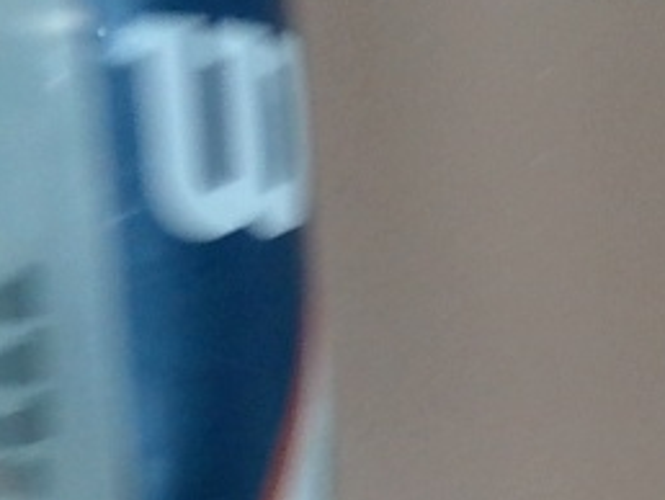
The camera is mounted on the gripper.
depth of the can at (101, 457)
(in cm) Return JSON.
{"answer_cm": 14}
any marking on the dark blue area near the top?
Yes, there's big blurry white lettering that looks like a u or part of a w.
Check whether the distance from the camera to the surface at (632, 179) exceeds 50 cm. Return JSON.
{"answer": false}
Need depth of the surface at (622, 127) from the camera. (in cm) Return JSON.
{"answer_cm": 26}
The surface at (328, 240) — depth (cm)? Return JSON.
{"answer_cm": 23}
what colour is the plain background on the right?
It's a dull greyish brown.
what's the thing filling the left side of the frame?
It looks like a rounded can or similar container with a printed label, seen close up and blurry.
